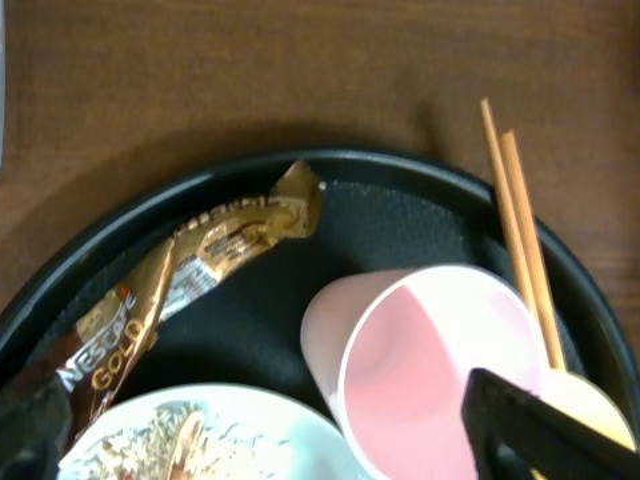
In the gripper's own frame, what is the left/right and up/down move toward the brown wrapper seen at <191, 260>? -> The gripper should go 0.034 m left and 0.022 m down.
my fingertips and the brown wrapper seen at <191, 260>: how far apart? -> It's 0.109 m.
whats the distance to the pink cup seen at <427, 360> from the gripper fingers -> I'd put it at 0.127 m.
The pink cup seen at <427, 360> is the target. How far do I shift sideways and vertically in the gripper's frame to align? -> Aligning the claw with the pink cup seen at <427, 360> in gripper coordinates takes 0.073 m right and 0.063 m down.
